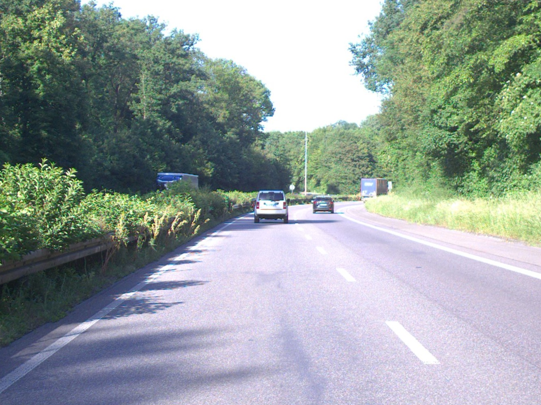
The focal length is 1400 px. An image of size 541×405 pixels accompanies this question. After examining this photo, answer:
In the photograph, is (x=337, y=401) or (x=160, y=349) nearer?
(x=337, y=401)

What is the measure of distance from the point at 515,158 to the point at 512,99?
4270 mm

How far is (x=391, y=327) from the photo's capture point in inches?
634

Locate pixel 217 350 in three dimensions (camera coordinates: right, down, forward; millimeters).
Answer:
(-518, 1441, 13655)

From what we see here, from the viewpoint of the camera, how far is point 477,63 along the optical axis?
63.0 m

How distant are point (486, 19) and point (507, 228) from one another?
18859 millimetres

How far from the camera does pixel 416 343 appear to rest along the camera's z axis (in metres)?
14.2

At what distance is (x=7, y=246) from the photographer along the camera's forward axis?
48.3ft

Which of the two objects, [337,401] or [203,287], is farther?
[203,287]

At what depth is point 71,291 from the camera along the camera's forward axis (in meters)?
18.9

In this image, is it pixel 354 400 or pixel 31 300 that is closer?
pixel 354 400

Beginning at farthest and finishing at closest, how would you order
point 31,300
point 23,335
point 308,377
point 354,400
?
point 31,300 > point 23,335 > point 308,377 > point 354,400

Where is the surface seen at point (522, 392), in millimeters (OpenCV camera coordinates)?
(1943, 1456, 10749)

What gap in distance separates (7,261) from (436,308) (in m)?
6.20

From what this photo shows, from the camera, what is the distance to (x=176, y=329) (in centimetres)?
1563

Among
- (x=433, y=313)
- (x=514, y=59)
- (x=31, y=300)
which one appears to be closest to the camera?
(x=31, y=300)

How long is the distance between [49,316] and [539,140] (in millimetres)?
52960

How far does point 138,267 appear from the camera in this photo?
89.4 feet

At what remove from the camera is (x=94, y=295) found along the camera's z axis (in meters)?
20.2

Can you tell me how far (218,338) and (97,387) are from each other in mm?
3857

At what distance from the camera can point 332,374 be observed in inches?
466

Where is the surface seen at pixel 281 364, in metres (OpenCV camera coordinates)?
(0.10, 1.45, 12.55)

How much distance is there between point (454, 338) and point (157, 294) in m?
6.95
